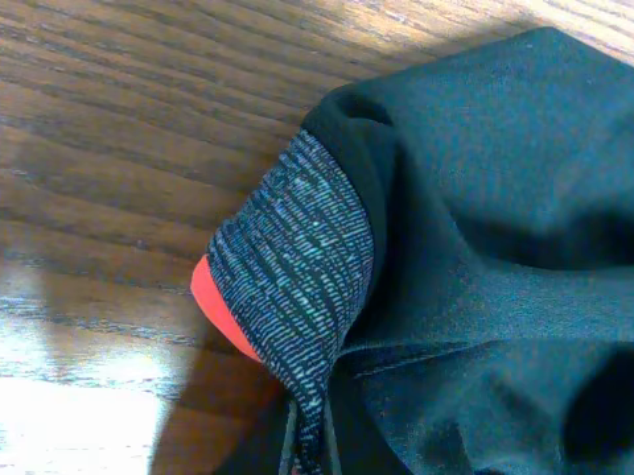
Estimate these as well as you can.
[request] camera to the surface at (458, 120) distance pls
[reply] 145 mm.
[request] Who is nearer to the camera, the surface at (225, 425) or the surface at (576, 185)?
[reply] The surface at (225, 425).
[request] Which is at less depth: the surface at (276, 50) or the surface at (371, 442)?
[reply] The surface at (371, 442).
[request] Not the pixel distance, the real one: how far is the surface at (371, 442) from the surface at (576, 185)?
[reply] 149 mm.
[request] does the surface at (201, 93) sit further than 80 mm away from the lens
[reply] Yes.
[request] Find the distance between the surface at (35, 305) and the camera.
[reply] 106 mm.
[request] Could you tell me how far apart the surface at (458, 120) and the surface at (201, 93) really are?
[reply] 84 mm.
